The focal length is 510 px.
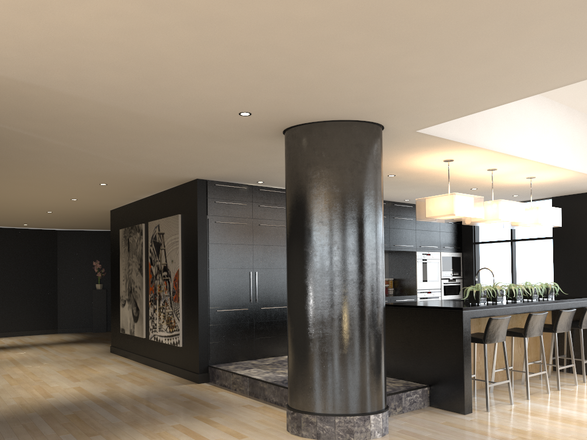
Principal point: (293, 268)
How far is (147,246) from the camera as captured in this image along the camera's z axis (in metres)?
8.22

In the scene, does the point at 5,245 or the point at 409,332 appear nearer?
the point at 409,332

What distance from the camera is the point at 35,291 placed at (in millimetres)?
12995

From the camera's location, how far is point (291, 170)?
4.52 m

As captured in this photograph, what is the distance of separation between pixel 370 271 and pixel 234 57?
82.9 inches

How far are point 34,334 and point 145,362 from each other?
633 cm

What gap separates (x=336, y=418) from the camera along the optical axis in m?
4.29

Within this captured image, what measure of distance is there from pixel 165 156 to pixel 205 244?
5.22 ft

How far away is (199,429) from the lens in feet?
15.3

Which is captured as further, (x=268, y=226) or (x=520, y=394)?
(x=268, y=226)

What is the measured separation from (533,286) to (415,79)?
3.91 metres

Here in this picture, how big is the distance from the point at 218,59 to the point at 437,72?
143 centimetres

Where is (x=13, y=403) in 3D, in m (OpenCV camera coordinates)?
(-3.18, 1.54, 5.75)

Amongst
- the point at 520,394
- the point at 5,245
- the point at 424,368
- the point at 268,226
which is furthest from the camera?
the point at 5,245

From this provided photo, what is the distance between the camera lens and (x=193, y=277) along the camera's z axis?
6854 mm

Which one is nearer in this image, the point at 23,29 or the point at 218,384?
the point at 23,29

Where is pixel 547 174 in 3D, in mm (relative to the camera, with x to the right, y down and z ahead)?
(3423, -1267, 6814)

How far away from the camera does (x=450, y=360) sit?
5.17 m

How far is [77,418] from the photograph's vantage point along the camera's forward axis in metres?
5.10

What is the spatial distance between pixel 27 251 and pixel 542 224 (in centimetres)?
1184

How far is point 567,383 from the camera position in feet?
21.1

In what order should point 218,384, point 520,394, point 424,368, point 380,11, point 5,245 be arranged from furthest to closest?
point 5,245
point 218,384
point 520,394
point 424,368
point 380,11

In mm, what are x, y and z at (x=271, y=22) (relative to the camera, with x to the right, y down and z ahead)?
(-116, -1295, 2665)
